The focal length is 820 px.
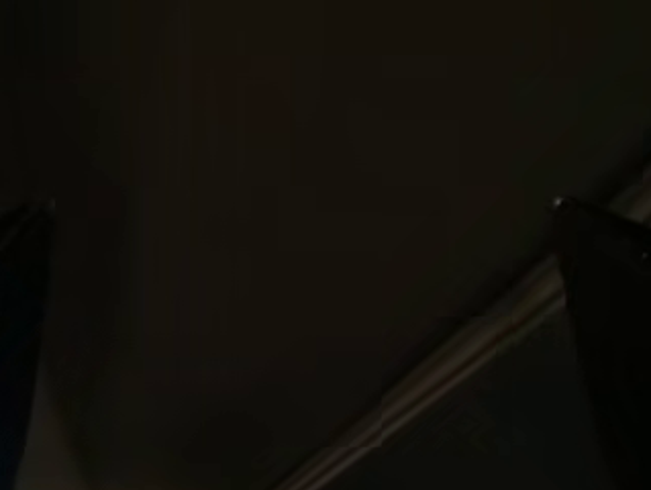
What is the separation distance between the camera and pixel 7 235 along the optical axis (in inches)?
3.60

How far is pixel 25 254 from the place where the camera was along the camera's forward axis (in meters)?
0.095

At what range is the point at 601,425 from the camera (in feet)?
0.335

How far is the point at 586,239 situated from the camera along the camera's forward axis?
0.102 metres

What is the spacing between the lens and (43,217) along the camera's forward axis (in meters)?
0.103
